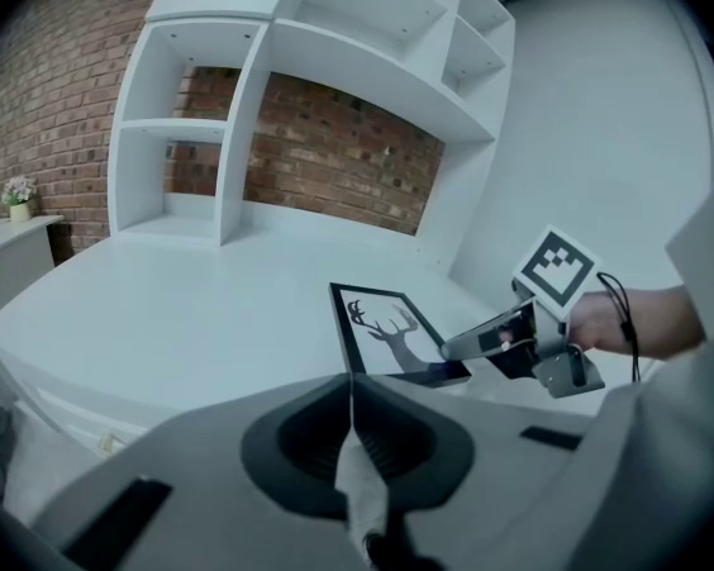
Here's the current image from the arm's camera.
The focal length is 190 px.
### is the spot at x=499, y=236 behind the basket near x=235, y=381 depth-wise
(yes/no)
basket not visible

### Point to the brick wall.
x=329, y=146

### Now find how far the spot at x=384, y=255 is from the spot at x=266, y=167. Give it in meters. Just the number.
0.514

